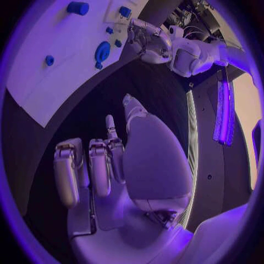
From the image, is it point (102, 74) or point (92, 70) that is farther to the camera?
point (102, 74)

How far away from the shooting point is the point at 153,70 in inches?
46.06

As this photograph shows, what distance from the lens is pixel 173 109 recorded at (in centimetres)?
118.8

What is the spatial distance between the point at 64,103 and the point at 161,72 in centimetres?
173.1

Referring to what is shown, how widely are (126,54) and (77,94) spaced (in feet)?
1.078

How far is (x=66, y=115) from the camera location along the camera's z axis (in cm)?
22.6

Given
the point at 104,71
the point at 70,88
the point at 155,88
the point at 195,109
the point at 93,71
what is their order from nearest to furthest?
the point at 70,88 < the point at 93,71 < the point at 104,71 < the point at 155,88 < the point at 195,109

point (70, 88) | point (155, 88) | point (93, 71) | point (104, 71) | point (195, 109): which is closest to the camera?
point (70, 88)

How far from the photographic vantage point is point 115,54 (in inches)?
9.85

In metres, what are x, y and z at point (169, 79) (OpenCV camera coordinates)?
(0.931, -0.976, 1.429)

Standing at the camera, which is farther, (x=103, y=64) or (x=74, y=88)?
(x=103, y=64)

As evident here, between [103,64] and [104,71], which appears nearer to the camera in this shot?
[103,64]

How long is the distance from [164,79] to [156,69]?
23.2 centimetres

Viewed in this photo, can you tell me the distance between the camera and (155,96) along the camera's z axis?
1001 mm

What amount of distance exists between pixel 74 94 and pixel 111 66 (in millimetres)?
223

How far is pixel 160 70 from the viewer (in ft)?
4.330

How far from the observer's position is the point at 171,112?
113.1cm

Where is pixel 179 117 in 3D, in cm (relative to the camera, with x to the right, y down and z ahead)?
(96.0, -23.6, 125.2)

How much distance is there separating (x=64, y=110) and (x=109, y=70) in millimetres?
274

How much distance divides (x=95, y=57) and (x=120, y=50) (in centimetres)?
15.9

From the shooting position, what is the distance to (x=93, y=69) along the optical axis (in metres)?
0.208

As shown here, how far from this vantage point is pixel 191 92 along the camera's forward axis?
1.718m

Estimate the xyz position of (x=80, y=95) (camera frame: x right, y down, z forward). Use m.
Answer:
(-0.203, -0.118, 0.251)
